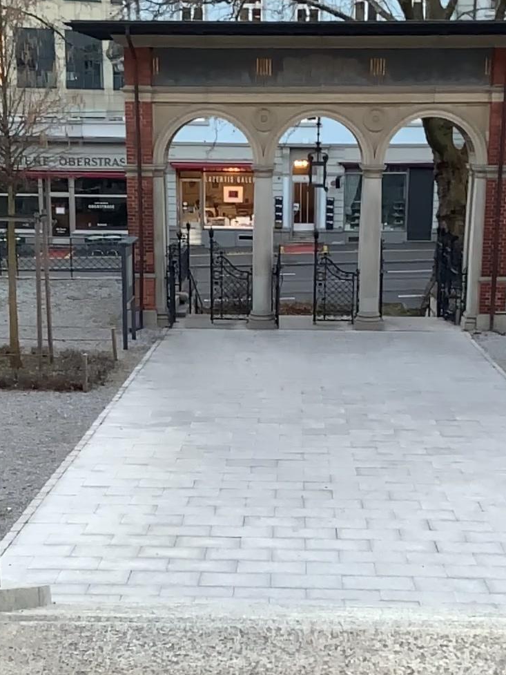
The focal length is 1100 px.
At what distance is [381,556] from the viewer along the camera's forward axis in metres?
4.34

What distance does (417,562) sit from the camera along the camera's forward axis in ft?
14.0

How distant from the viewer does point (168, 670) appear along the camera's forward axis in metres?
3.18

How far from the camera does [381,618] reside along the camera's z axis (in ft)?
11.6

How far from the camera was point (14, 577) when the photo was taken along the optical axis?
13.3ft
